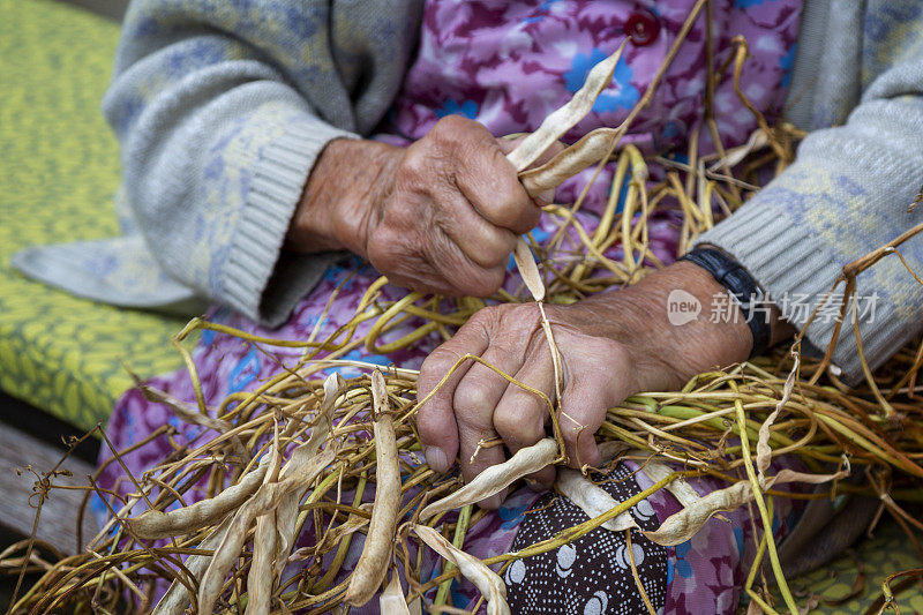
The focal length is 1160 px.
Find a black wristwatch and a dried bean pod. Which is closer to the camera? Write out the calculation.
Black wristwatch: at (737, 291), depth: about 71.3 cm
Dried bean pod: at (382, 505), depth: about 55.9 cm
Depths: 55.9 < 71.3
Closer to the camera: dried bean pod
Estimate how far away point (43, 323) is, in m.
0.957
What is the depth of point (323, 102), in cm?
87.6
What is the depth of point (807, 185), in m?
0.732
